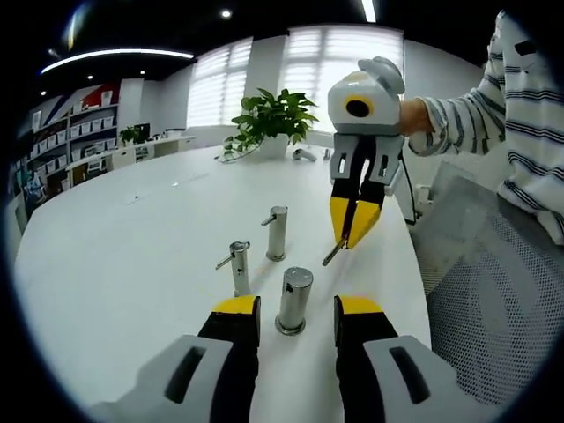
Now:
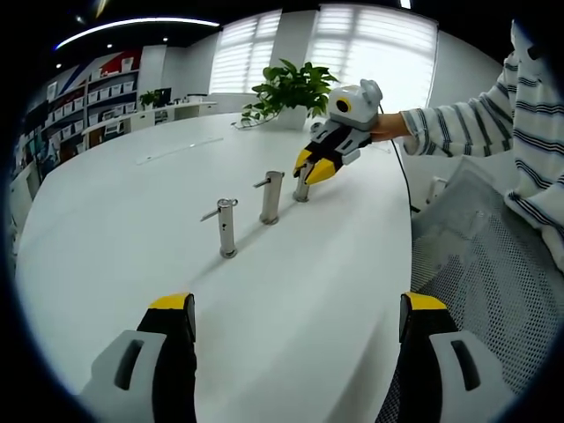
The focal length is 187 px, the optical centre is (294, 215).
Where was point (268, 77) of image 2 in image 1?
[246, 107]
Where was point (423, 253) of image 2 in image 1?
[427, 262]
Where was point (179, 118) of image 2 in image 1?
[160, 154]
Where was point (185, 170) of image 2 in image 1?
[176, 210]
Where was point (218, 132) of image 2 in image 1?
[203, 167]
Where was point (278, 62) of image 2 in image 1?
[255, 91]
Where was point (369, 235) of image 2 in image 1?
[375, 256]
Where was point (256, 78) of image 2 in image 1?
[232, 110]
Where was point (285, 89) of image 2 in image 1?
[264, 118]
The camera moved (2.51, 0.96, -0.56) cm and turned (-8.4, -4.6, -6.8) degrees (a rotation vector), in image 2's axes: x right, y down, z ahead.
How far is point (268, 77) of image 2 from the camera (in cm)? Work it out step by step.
Match in image 1: (246, 107)
Lens distortion: too large to triangulate
Estimated depth ≈ 73.1 cm
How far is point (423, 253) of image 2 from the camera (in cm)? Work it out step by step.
Match in image 1: (427, 262)
Lens distortion: too large to triangulate
Estimated depth ≈ 25.7 cm
